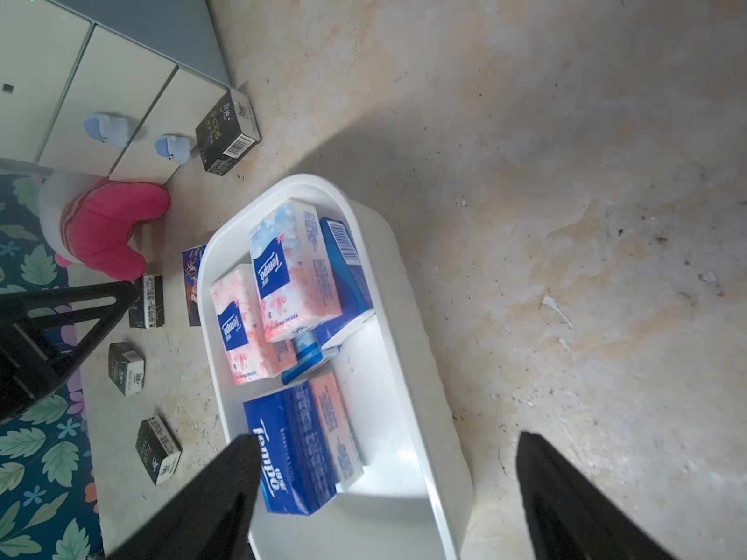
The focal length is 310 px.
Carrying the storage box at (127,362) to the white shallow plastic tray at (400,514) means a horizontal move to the right in the frame.
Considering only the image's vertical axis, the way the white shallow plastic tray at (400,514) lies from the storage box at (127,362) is down.
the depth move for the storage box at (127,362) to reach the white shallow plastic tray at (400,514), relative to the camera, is closer
